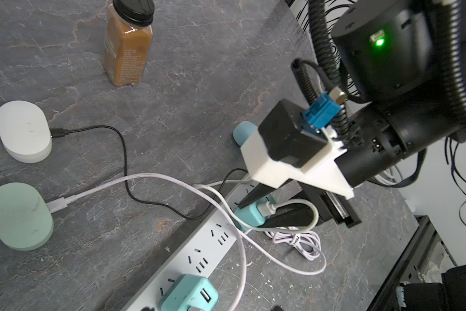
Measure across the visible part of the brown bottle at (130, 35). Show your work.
Real size: about 5.4 cm
Endpoints: (106, 33), (152, 37)
Size in the image = sqrt((152 - 106)^2 + (37 - 33)^2) = 46 px
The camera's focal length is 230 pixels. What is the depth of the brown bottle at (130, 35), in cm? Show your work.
Distance = focal length * real size / size in the image = 230 * 5.4 / 46 = 27.0 cm
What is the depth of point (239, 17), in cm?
54.4
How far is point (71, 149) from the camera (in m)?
0.267
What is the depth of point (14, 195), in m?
0.206
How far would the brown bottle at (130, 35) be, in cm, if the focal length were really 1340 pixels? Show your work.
Distance = focal length * real size / size in the image = 1340 * 5.4 / 46 = 157.3 cm
